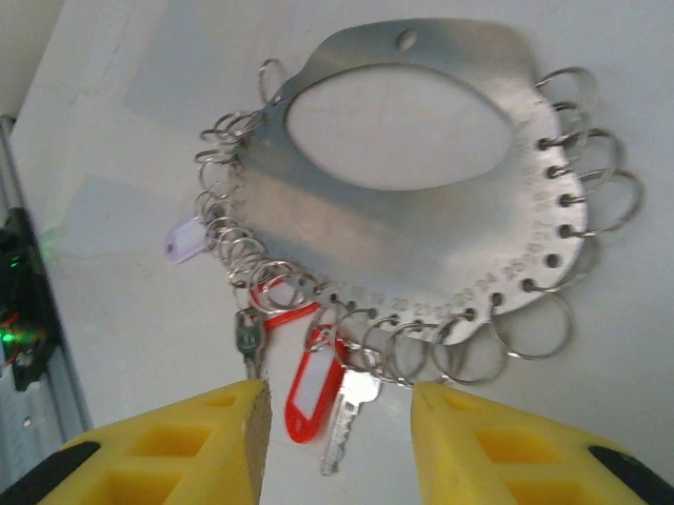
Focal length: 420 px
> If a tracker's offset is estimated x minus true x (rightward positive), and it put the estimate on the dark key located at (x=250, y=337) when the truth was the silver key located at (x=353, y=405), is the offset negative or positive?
negative
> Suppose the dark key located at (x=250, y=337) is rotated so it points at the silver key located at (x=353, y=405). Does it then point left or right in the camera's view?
right
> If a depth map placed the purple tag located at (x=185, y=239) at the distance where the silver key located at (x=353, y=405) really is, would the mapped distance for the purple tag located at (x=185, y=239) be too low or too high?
too low
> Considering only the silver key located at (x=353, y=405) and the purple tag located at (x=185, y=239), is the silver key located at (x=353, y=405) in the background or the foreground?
the foreground
